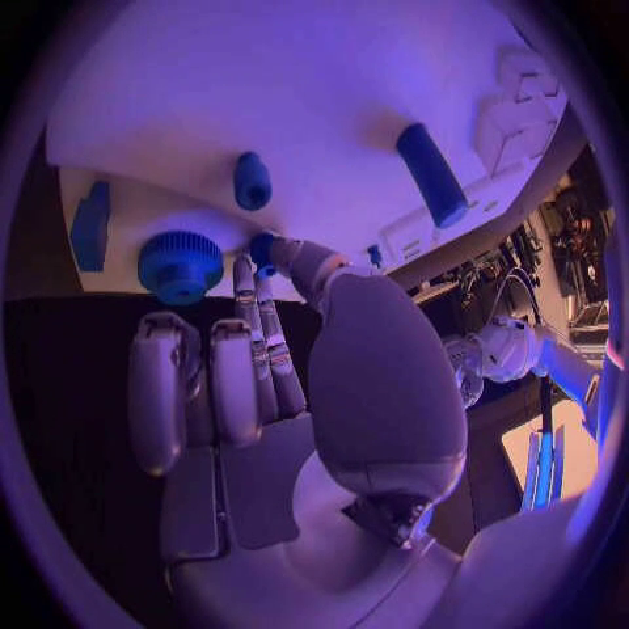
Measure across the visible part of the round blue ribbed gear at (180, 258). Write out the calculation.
Physical size ≈ 4.0 cm
Opposite edges: (180, 231), (180, 304)
Apparent size = 304 − 231 = 73 px
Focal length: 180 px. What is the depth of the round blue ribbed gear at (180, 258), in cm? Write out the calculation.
Depth = focal length × physical size / apparent size = 180 × 4.0 / 73 = 9.9 cm
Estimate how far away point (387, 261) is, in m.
0.245
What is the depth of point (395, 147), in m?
0.067
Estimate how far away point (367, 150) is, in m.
0.068
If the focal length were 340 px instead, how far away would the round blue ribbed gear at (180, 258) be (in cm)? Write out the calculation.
Depth = focal length × physical size / apparent size = 340 × 4.0 / 73 = 18.6 cm
